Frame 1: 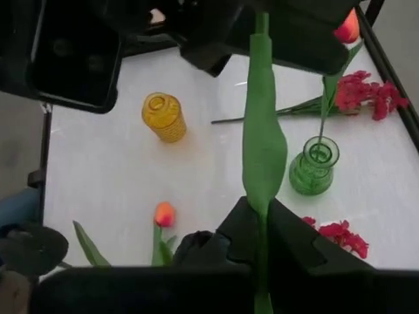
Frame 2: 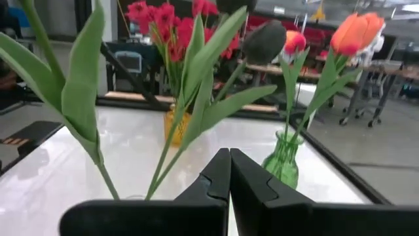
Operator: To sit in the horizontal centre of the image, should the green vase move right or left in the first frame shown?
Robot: left
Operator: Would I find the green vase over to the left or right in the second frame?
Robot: right
